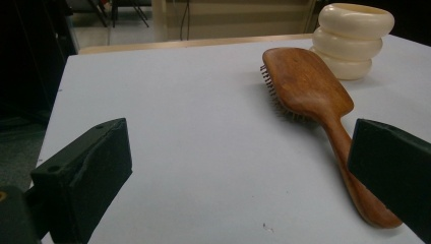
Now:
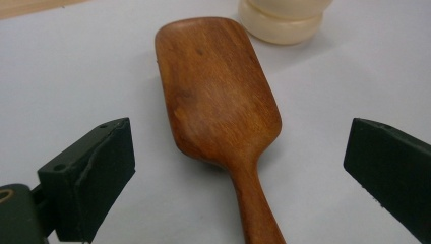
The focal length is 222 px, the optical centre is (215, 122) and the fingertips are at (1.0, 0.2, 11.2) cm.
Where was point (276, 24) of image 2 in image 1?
[337, 64]
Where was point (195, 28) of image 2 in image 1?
[291, 50]
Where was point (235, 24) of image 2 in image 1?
[314, 53]
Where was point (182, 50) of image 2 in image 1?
[284, 59]
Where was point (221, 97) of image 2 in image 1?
[312, 81]
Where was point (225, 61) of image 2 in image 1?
[312, 66]
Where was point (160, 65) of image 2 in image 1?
[268, 66]
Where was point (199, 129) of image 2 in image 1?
[300, 94]
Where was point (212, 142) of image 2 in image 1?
[310, 101]
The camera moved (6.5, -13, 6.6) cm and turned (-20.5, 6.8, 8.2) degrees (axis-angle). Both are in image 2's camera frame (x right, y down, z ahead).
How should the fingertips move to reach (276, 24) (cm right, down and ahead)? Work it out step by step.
In image 1: (337, 64)
Lens distortion: small
Without the rotation = (337, 64) rotated by (20.5, -6.8, -8.2) degrees = (307, -46)
Parallax in y = -46 − 24 = -70 px
Pixels from centre = -46 − 122 = -168 px
Depth = (focal length × move down − pixels from centre × move ahead) / parallax = (222 × (-13) − (-168) × 6.6) / (-70) = (-2886 − (-1108.8)) / (-70) = -1777.2 / (-70) = 25.4 cm
Right of the camera = (x − centre x) × depth / focal length = (276 − 215) × 25.4 / 222 = 7.0 cm
Down from the camera = (y − centre y) × depth / focal length = (24 − 122) × 25.4 / 222 = -11.2 cm
From the fingertips = (right, down, depth) − fingertips = (7.0, -11.2, 25.4) − (1.0, 0.2, 11.2) = (6.0, -11.4, 14.2) cm
Between the fingers? no
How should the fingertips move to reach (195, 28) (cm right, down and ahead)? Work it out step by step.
In image 1: (291, 50)
Lens distortion: small
Without the rotation = (291, 50) rotated by (20.5, -6.8, -8.2) degrees = (256, -61)
Parallax in y = -61 − 28 = -89 px
Pixels from centre = -61 − 122 = -183 px
Depth = (focal length × move down − pixels from centre × move ahead) / parallax = (222 × (-13) − (-183) × 6.6) / (-89) = (-2886 − (-1207.8)) / (-89) = -1678.2 / (-89) = 18.9 cm
Right of the camera = (x − centre x) × depth / focal length = (195 − 215) × 18.9 / 222 = -1.7 cm
Down from the camera = (y − centre y) × depth / focal length = (28 − 122) × 18.9 / 222 = -8.0 cm
From the fingertips = (right, down, depth) − fingertips = (-1.7, -8.0, 18.9) − (1.0, 0.2, 11.2) = (-2.7, -8.2, 7.7) cm
Between the fingers? no
